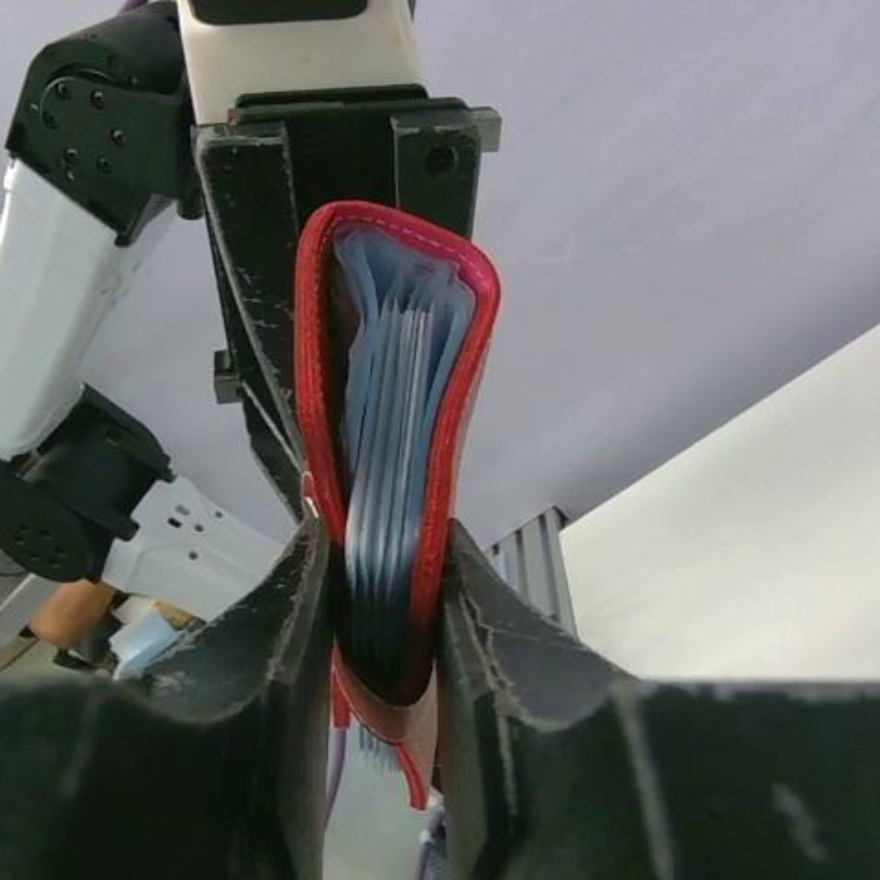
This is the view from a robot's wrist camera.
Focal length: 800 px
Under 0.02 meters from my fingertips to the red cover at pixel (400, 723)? no
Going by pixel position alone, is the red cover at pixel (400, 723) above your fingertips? no
